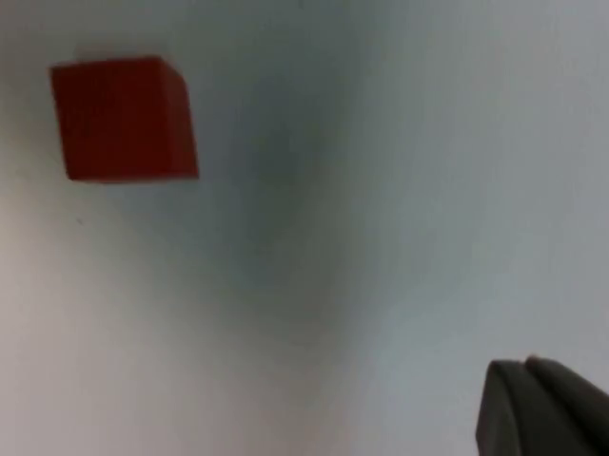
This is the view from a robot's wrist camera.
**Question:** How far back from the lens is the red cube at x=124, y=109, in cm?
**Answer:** 25.3 cm

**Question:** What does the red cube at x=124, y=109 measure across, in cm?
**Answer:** 6.2 cm

